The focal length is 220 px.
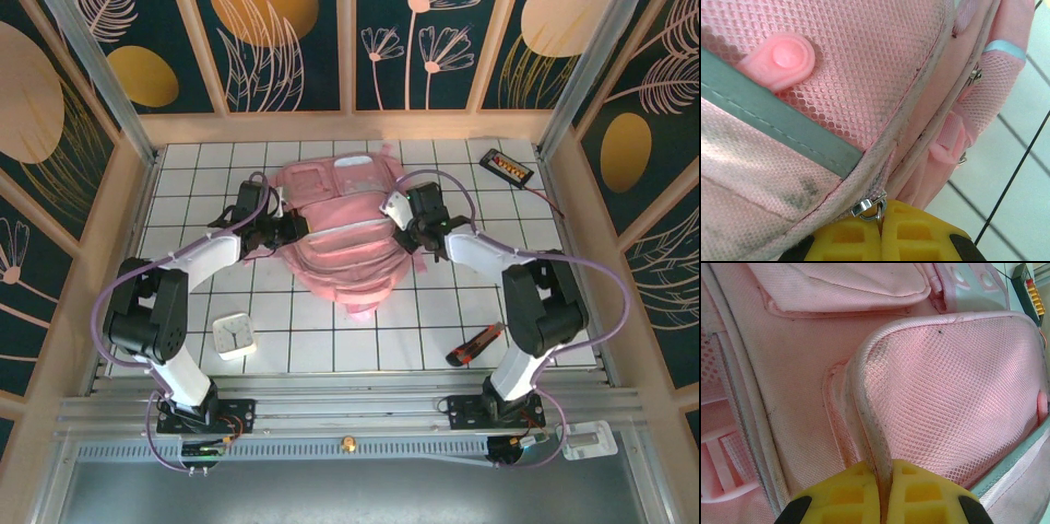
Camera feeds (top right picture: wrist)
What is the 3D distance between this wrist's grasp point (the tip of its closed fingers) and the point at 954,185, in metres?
0.13

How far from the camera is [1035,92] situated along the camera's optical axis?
26.3 cm

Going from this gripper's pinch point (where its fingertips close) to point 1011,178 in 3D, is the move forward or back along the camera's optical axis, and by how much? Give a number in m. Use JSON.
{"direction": "forward", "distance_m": 0.136}

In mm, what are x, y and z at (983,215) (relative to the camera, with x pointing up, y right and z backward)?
(-82, 106, -210)

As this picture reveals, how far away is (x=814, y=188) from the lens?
62 millimetres

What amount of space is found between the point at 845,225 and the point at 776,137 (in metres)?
0.04

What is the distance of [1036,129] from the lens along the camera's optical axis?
25.4cm

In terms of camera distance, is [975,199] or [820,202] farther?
[975,199]

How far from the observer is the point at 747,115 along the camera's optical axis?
56 mm

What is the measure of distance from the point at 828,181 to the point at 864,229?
2.0 cm

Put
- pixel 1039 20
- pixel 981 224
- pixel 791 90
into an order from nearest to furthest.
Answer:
pixel 791 90
pixel 981 224
pixel 1039 20

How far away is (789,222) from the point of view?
6.1 centimetres

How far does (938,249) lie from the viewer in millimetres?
56

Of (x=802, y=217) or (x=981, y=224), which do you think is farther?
(x=981, y=224)

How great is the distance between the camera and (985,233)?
0.680ft

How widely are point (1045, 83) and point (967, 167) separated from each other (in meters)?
0.17

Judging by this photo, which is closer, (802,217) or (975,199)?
(802,217)

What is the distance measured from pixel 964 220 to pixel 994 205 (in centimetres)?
4.1

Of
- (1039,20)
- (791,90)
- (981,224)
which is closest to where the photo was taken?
(791,90)

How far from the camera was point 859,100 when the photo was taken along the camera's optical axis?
6.8cm

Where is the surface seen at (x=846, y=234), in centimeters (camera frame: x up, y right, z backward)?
(-3.3, -0.9, -6.9)

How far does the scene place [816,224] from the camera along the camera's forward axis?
2.47 inches

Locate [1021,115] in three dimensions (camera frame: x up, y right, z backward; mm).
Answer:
(20, 171, -249)

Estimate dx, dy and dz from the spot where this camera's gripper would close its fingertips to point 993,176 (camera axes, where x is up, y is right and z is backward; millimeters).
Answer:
(-11, 121, -129)

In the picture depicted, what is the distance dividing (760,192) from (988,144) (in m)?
0.23

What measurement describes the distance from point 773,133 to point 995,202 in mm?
230

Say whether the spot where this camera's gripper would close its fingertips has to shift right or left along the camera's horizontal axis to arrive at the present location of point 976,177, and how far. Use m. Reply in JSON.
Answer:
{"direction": "right", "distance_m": 0.099}
